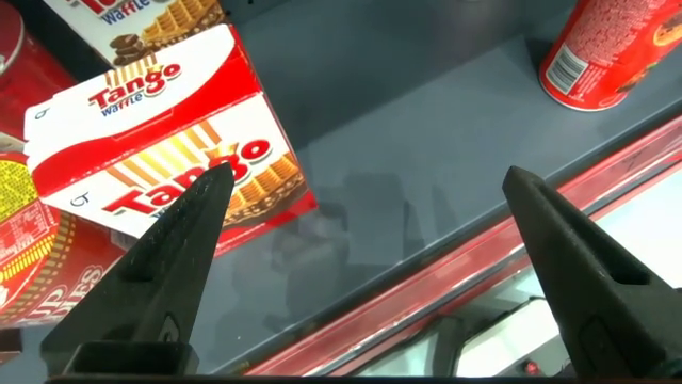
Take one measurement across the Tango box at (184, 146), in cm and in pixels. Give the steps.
Actual size ≈ 9.9 cm
Opposite edges: (49, 205), (272, 109)
Apparent size = sqrt((272 - 49)^2 + (205 - 109)^2) = 243 px
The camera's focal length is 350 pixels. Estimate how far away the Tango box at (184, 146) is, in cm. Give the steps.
Depth = focal length * actual size / apparent size = 350 * 9.9 / 243 = 14.3 cm
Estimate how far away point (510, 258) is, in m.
0.281
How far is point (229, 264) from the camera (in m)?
0.260
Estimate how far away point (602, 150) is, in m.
0.266
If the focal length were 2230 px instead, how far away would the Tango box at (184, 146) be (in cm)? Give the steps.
Depth = focal length * actual size / apparent size = 2230 * 9.9 / 243 = 90.9 cm
